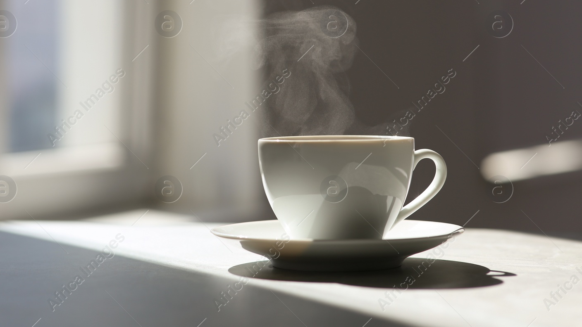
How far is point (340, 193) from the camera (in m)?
1.098
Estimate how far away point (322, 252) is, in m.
1.083
